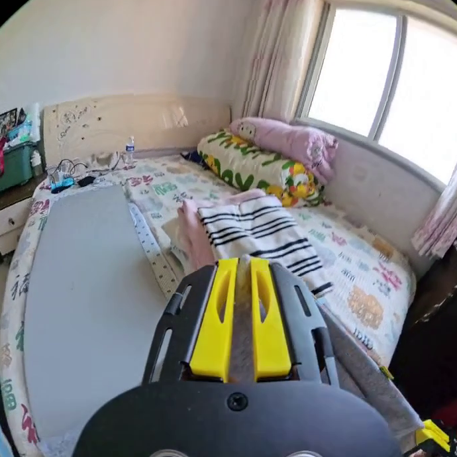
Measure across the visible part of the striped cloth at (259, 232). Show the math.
True size ≈ 36.3 cm
Endpoints: (198, 209), (317, 255)
Size in pixels = √((317 − 198)² + (255 − 209)²) = 128 px
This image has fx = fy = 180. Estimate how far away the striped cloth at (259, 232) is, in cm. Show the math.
Depth = focal length × true size / size in pixels = 180 × 36.3 / 128 = 51.0 cm
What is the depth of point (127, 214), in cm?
74.2
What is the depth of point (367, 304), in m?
0.63
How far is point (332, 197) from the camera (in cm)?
141.4
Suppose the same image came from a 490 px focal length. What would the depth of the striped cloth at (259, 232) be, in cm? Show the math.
Depth = focal length × true size / size in pixels = 490 × 36.3 / 128 = 139.0 cm
